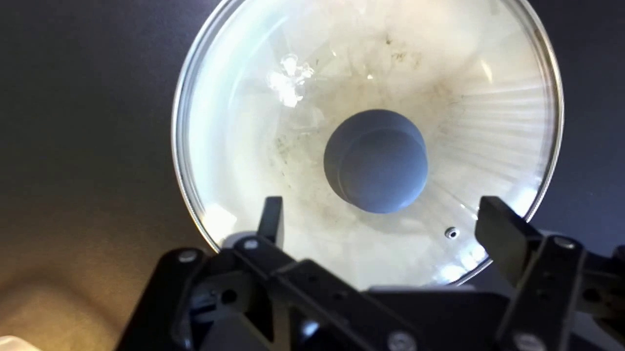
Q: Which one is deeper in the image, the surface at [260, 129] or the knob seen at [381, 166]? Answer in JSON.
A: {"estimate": "surface at [260, 129]"}
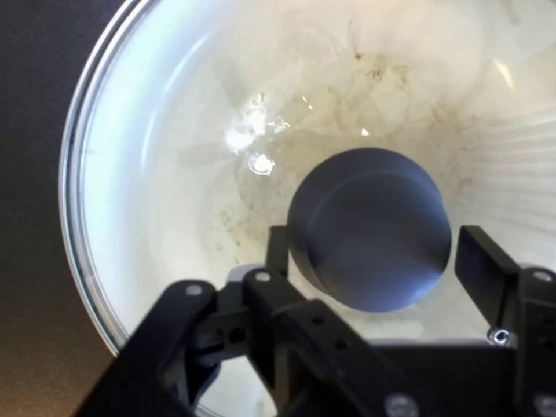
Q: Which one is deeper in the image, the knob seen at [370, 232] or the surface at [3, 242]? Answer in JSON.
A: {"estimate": "surface at [3, 242]"}
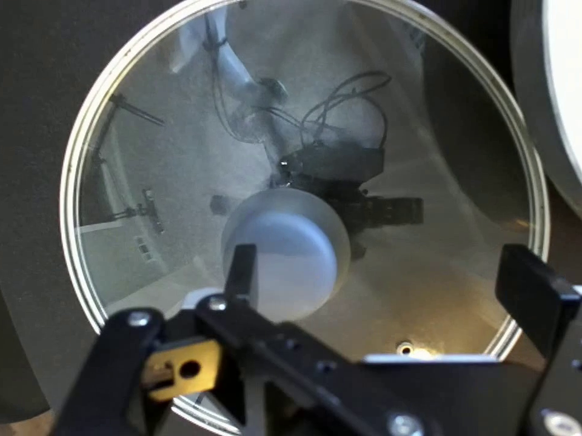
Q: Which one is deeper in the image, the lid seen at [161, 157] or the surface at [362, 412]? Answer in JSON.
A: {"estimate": "lid seen at [161, 157]"}
